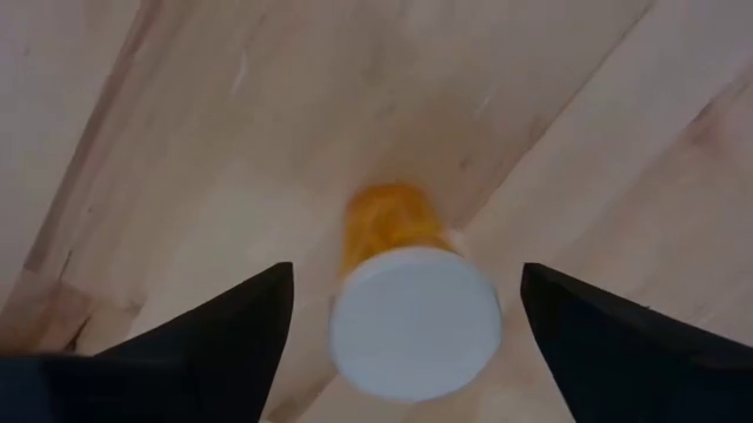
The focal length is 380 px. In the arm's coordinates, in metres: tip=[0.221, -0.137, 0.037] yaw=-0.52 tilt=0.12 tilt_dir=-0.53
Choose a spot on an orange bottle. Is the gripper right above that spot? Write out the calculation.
Orange bottle: pixel (405, 299)
Spot straight below the gripper: (414, 281)
Offset right in the picture ≈ -0.006 m
Offset up in the picture ≈ 0.005 m (measured in the arm's xy plane; from this camera angle, the point appears below the landing spot)
Picture right, in the arm's axes = (cos(yaw), sin(yaw)) = (cos(-0.52), sin(-0.52)) = (0.868, -0.497)
Picture up, in the arm's axes = (-sin(yaw), cos(yaw)) = (0.497, 0.868)
Move = offset right · picture right + offset up · picture up = -0.006 · (0.868, -0.497) + 0.005 · (0.497, 0.868) = (-0.003, 0.007) m
Target = tip + move = (0.221, -0.137) + (-0.003, 0.007) = (0.218, -0.130) m
Distance to move = √((-0.003)² + 0.007²) = 0.008 m
Lined up (within 0.02 m)? 0.008 < 0.02, so yes
